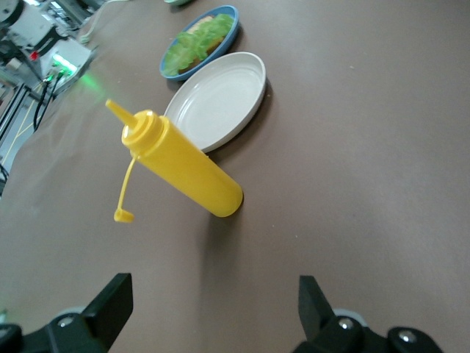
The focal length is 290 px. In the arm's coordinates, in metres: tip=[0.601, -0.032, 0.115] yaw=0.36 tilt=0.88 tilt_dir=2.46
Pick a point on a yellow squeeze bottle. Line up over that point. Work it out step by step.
Yellow squeeze bottle: at (154, 140)
Where the gripper would land: (293, 310)
Offset right in the picture ≈ -0.060 m
Offset up in the picture ≈ 0.127 m
Picture right, in the arm's axes = (cos(yaw), sin(yaw)) = (cos(0.36), sin(0.36)) = (0.936, 0.352)
Picture up, in the arm's axes = (-sin(yaw), cos(yaw)) = (-0.352, 0.936)
Move = offset right × picture right + offset up × picture up = -0.060 × (0.936, 0.352) + 0.127 × (-0.352, 0.936) = (-0.101, 0.098) m
New position = tip + move = (0.601, -0.032) + (-0.101, 0.098) = (0.500, 0.066) m
Distance to move = √((-0.101)² + 0.098²) = 0.141 m
Lined up before the move (within 0.02 m)? 0.141 ≥ 0.02, so no
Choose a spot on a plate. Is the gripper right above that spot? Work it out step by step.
Plate: at (214, 104)
Where the gripper would land: (293, 310)
Offset right in the picture ≈ -0.093 m
Offset up in the picture ≈ 0.319 m
Picture right, in the arm's axes = (cos(yaw), sin(yaw)) = (cos(0.36), sin(0.36)) = (0.936, 0.352)
Picture up, in the arm's axes = (-sin(yaw), cos(yaw)) = (-0.352, 0.936)
Move = offset right × picture right + offset up × picture up = -0.093 × (0.936, 0.352) + 0.319 × (-0.352, 0.936) = (-0.199, 0.266) m
New position = tip + move = (0.601, -0.032) + (-0.199, 0.266) = (0.402, 0.234) m
Distance to move = √((-0.199)² + 0.266²) = 0.332 m
Lined up (within 0.02 m)? 0.332 ≥ 0.02, so no
